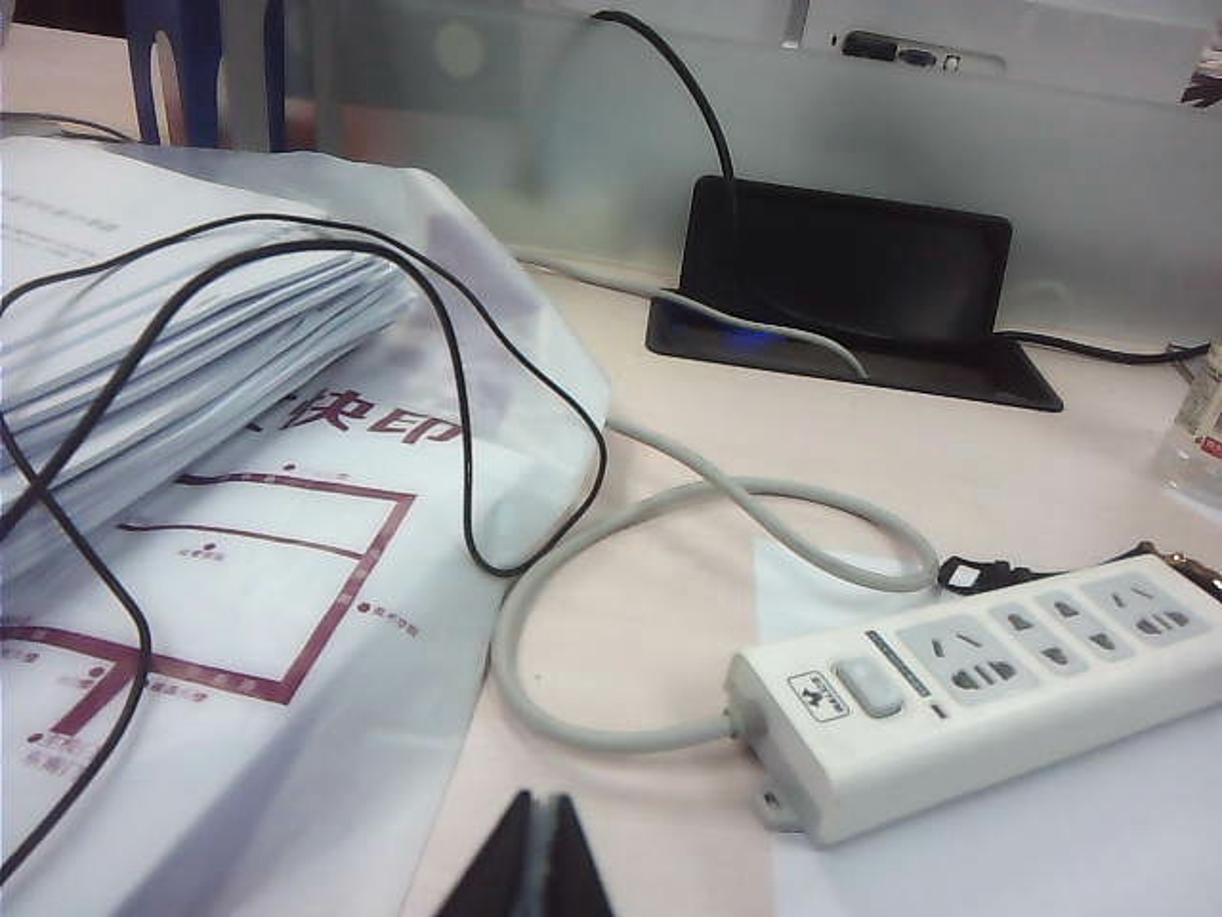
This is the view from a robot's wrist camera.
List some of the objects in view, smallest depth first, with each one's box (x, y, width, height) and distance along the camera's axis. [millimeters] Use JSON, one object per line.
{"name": "white power strip", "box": [727, 556, 495, 288], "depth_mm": 257}
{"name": "white plastic bag", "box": [0, 149, 607, 766], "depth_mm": 278}
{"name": "white paper sheet", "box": [756, 541, 466, 376], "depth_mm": 281}
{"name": "stack of paper", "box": [0, 138, 418, 439], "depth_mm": 341}
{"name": "black cable", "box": [590, 10, 149, 254], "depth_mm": 575}
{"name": "black tray", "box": [647, 176, 417, 235], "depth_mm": 611}

